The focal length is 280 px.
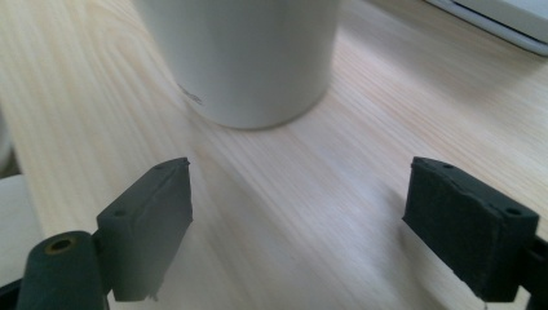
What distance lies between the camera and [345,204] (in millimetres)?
112

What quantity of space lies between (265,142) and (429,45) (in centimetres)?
10.6

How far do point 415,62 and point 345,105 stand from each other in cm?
4.7

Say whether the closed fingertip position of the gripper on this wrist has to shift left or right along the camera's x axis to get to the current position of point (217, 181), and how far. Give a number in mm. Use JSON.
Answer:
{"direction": "left", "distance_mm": 33}

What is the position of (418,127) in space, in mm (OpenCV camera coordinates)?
(66, -12, 127)

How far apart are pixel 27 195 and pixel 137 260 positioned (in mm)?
103

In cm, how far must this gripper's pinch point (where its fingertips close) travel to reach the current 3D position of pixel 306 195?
1.2

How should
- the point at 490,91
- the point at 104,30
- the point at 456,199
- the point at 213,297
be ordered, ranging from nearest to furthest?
the point at 456,199, the point at 213,297, the point at 490,91, the point at 104,30

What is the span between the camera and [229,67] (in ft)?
0.330

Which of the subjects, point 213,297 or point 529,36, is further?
point 529,36

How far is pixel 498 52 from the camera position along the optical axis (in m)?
0.145

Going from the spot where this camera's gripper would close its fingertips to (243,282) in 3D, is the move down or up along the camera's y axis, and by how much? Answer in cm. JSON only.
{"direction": "down", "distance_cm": 4.0}

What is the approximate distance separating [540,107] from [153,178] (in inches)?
6.45

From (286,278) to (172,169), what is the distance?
2.19 inches

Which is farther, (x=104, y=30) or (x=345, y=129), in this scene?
(x=104, y=30)

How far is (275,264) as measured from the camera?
4.07 inches

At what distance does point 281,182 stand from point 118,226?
7.0cm

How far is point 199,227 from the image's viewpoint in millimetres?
113

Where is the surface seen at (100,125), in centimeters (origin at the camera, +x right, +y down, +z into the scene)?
(-8.9, -1.5, 14.4)

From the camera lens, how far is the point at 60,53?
6.94 inches

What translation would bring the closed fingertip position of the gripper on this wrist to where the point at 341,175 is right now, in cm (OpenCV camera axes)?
(2.0, 0.2, 0.6)

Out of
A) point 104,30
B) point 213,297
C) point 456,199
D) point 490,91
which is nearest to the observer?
point 456,199

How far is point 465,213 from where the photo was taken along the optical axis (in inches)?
2.64

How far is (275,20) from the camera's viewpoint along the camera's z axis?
8.8 cm

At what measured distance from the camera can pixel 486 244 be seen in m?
0.062

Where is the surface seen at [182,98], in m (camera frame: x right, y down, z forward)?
(-0.048, -0.029, 0.148)
